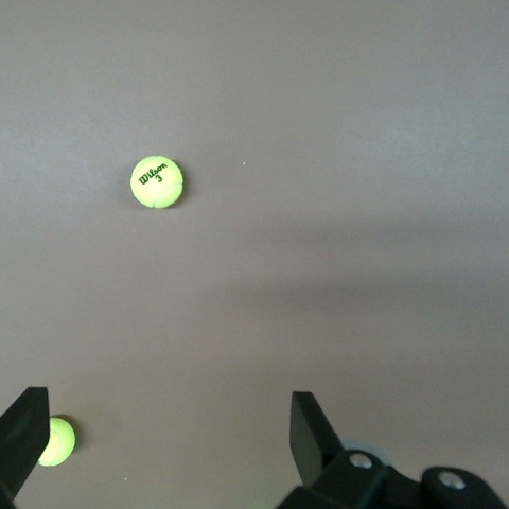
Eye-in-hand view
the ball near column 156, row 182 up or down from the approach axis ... up
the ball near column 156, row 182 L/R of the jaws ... left
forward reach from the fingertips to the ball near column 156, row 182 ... 37 centimetres
